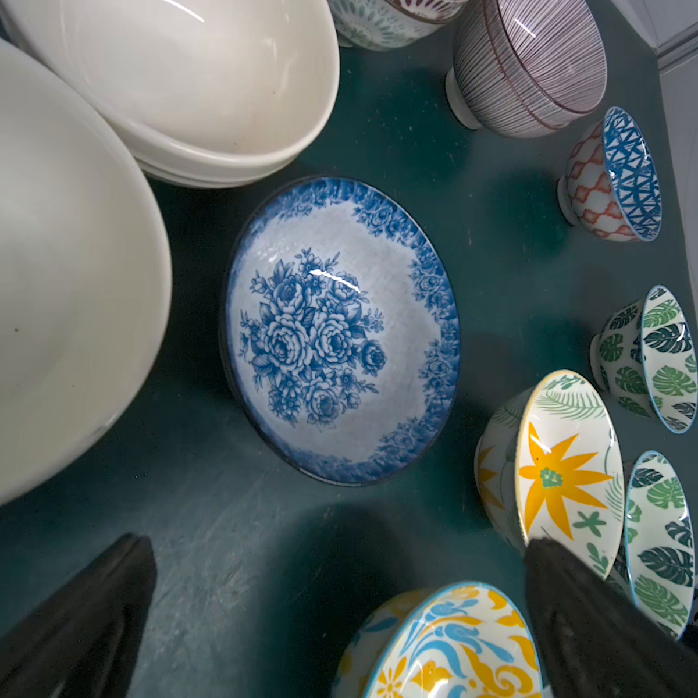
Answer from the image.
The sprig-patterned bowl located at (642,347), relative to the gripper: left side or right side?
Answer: right
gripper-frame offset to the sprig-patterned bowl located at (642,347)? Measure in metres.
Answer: It's 0.244 m right, 0.059 m down and 0.217 m forward.
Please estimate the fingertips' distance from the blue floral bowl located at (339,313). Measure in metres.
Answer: Around 0.124 m, I'd say.
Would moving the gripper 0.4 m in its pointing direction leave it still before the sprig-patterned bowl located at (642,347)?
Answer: no
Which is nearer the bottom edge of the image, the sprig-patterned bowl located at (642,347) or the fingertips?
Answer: The fingertips are closer to the bottom edge than the sprig-patterned bowl located at (642,347).
